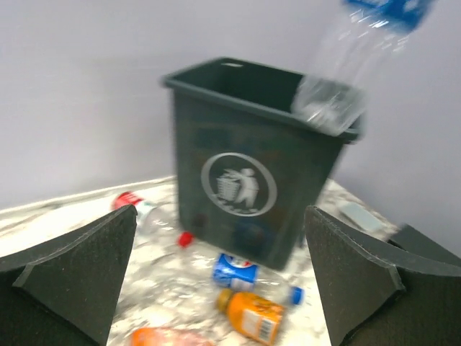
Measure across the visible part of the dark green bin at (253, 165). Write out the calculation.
Actual span ≈ 40.3 cm
Opposite edges: (191, 230), (283, 70)
Span in pixels = √((283 - 191)² + (230 - 70)²) = 185 px
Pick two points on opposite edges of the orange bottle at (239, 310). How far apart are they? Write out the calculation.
Actual span ≈ 11.3 cm
Opposite edges: (216, 300), (279, 327)
Span in pixels = √((279 - 216)² + (327 - 300)²) = 69 px
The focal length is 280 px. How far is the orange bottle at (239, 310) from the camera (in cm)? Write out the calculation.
Distance from the camera = focal length × actual span / span in pixels = 280 × 11.3 / 69 = 45.9 cm
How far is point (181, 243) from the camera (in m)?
0.571
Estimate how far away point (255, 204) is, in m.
0.498
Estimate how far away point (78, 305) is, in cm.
9.4
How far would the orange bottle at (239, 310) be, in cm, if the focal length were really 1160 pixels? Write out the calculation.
Distance from the camera = focal length × actual span / span in pixels = 1160 × 11.3 / 69 = 190.0 cm
